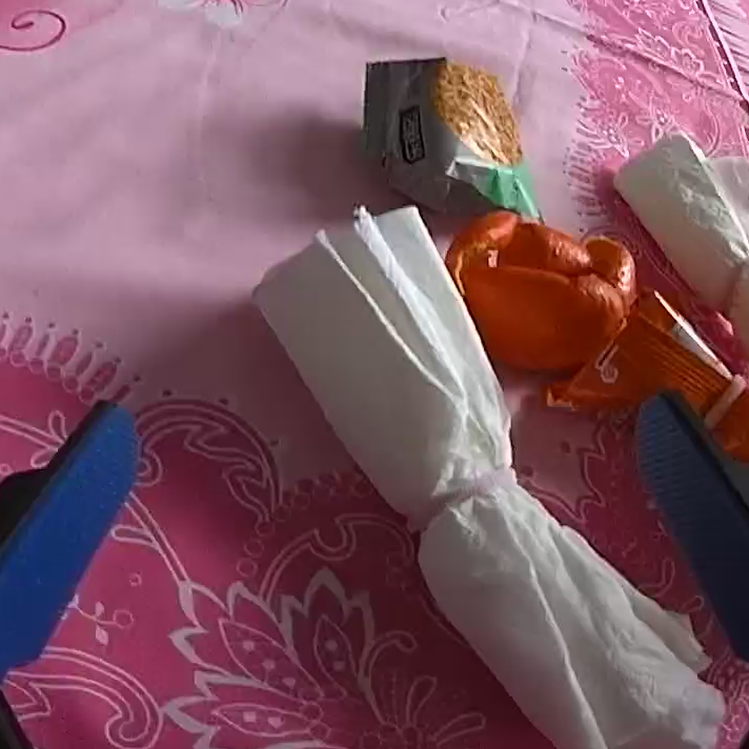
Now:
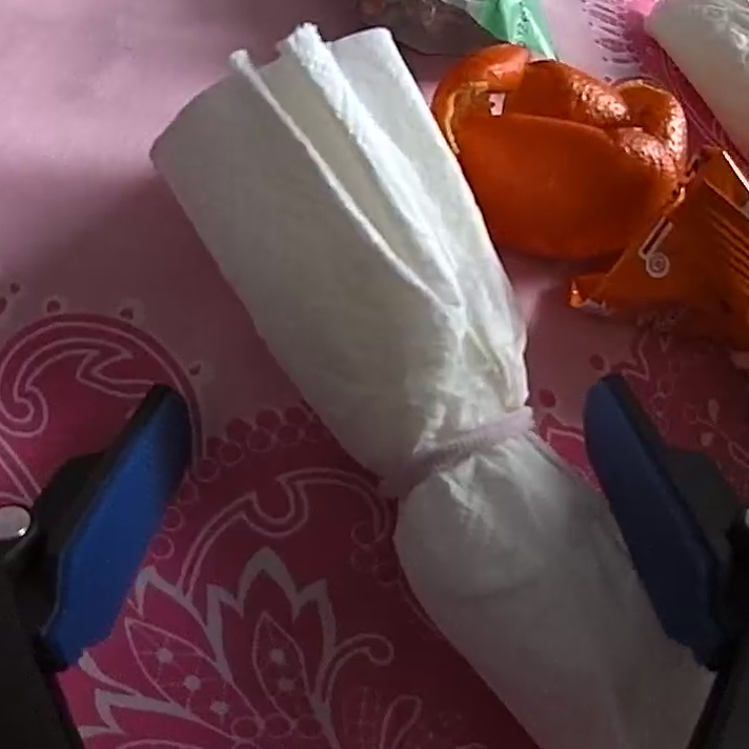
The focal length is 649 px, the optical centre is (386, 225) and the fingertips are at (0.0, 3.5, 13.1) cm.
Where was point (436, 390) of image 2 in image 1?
[447, 452]
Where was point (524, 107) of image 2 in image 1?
[512, 260]
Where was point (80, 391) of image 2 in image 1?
[186, 455]
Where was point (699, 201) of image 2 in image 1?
[636, 329]
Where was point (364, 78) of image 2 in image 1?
[400, 245]
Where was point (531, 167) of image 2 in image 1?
[516, 305]
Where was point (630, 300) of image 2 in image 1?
[590, 399]
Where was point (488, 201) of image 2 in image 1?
[485, 329]
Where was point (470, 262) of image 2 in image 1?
[471, 370]
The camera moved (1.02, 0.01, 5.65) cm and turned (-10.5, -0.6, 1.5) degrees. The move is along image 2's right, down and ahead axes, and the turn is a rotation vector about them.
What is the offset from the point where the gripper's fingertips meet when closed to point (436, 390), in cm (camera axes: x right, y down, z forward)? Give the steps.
Same point in image 1: (447, 452)
Lens distortion: too large to triangulate
Depth ~ 9.9 cm
Right of the camera = (x - centre x) * depth / focal length = (436 - 386) * 9.9 / 649 = 0.8 cm
Down from the camera = (y - centre y) * depth / focal length = (390 - 225) * 9.9 / 649 = 2.5 cm
From the fingertips = (right, down, depth) - fingertips = (0.8, 2.5, 9.9) - (0.0, 3.5, 13.1) = (0.8, -1.0, -3.2) cm
Between the fingers? maybe
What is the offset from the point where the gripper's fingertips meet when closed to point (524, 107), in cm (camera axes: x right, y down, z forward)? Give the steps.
Same point in image 1: (512, 260)
Lens distortion: too large to triangulate
Depth ~ 14.9 cm
Right of the camera ~ 3.3 cm
Down from the camera ~ -2.8 cm
From the fingertips = (right, down, depth) - fingertips = (3.3, -2.8, 14.9) - (0.0, 3.5, 13.1) = (3.3, -6.3, 1.8) cm
Between the fingers? no
